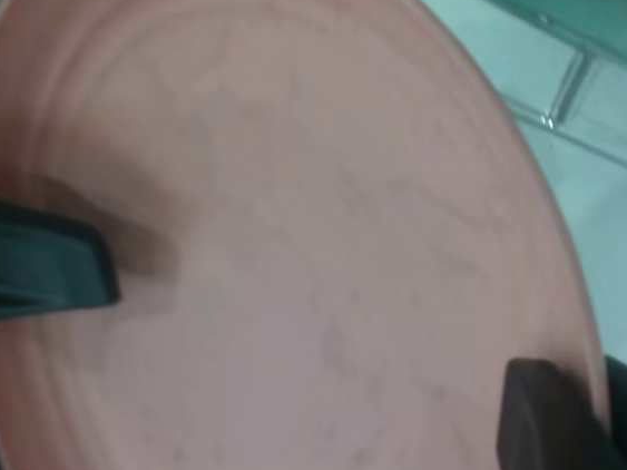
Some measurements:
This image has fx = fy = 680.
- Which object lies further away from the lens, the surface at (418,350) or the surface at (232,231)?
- The surface at (232,231).
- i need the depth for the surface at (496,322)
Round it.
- 0.13 m.
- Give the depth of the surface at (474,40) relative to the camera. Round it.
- 0.44 m.
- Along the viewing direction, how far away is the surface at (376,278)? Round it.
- 0.15 m.
